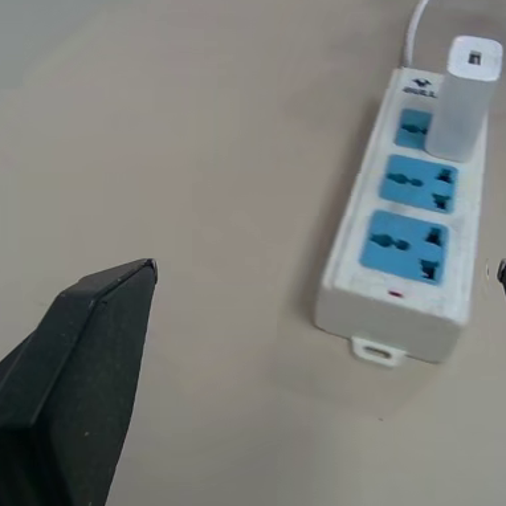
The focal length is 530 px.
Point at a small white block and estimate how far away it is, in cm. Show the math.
Position in the image: (469, 100)
Edge pixels: (449, 159), (481, 38)
Size in the image = sqrt((481 - 449)^2 + (159 - 38)^2) = 125 px
Actual size ≈ 5.6 cm
Depth = focal length * actual size / size in the image = 530 * 5.6 / 125 = 23.7 cm
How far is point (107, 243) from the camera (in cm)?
25.4
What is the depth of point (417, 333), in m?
0.209
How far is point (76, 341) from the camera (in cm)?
6.7
